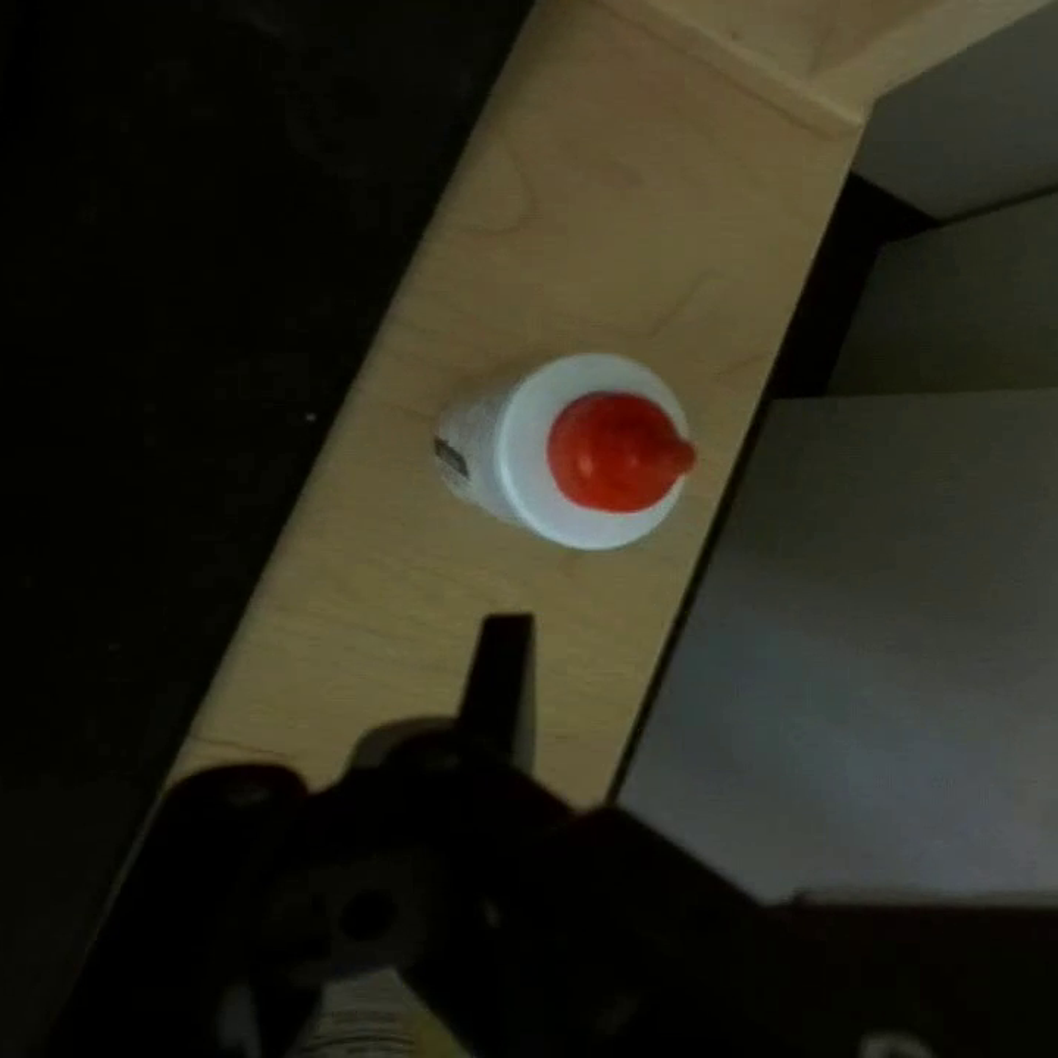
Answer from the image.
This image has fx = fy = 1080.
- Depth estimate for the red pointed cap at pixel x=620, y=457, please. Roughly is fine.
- 19 cm
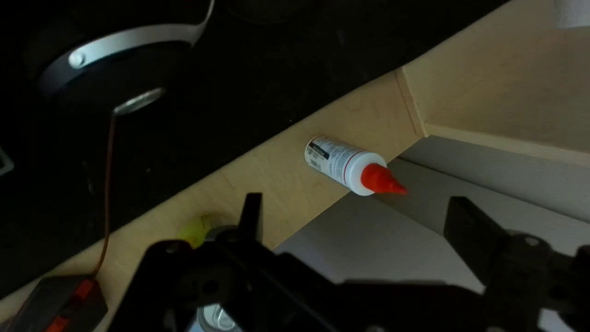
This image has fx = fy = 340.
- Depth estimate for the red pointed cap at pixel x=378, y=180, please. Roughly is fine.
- 28 cm
